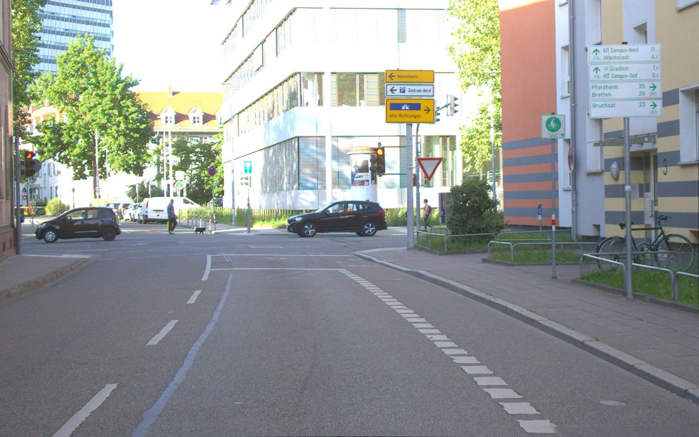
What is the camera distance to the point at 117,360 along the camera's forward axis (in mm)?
12124

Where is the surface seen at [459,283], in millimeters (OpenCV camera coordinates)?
(2032, 1238, 22528)

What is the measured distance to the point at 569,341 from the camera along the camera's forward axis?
1373 cm

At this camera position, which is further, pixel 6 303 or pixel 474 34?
pixel 474 34

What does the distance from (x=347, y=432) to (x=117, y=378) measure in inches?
131

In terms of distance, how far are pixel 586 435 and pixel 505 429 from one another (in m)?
0.57

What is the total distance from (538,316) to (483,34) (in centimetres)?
4911

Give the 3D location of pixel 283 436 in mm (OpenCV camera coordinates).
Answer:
(-411, 1423, 8044)

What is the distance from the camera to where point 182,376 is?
1087 cm

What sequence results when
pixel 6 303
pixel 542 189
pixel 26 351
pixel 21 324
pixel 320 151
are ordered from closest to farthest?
pixel 26 351
pixel 21 324
pixel 6 303
pixel 542 189
pixel 320 151

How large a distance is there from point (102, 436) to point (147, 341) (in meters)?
5.69

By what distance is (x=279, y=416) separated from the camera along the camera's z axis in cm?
871

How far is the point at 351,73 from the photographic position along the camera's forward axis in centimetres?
7383

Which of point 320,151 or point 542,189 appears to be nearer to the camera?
point 542,189

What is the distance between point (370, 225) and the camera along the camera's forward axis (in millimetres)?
54879

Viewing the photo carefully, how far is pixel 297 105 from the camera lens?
255ft

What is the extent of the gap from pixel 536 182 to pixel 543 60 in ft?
13.1

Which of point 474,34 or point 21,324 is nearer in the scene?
point 21,324

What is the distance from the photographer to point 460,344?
523 inches

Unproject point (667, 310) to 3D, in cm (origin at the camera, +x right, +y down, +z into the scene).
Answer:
(403, 120, 1569)

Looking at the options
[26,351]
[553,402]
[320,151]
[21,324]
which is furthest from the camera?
[320,151]

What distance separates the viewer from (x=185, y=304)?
1894cm

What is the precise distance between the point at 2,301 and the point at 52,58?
1630 inches
